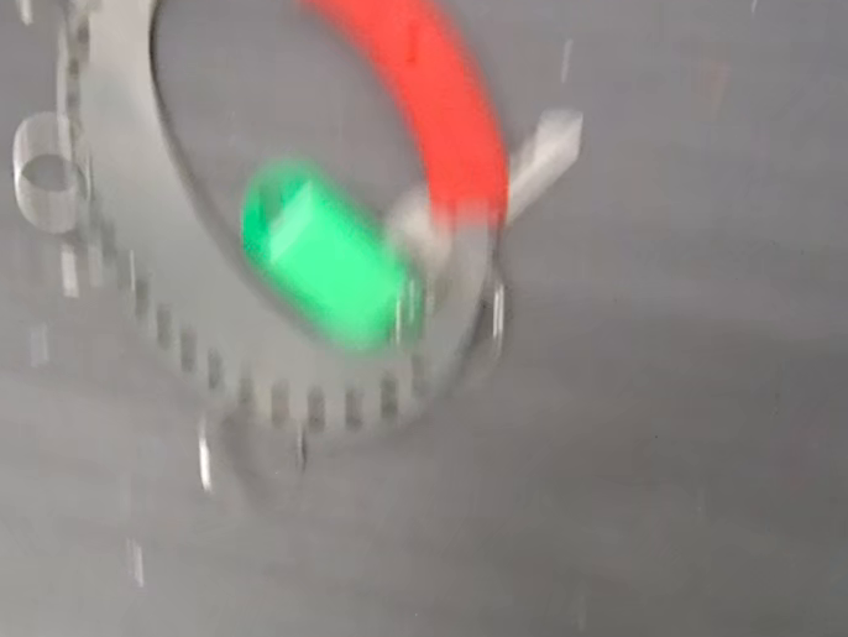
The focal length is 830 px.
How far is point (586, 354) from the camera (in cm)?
17.8
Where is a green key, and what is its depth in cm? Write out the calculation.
Location: (318, 246)
Edge pixels: (251, 184), (399, 326)
Size in pixels = sqrt((399 - 251)^2 + (326 - 184)^2) = 205 px
True size ≈ 4.7 cm
Distance = focal length * true size / size in pixels = 830 * 4.7 / 205 = 19.0 cm
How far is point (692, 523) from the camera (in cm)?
16.9
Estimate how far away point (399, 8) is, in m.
0.193
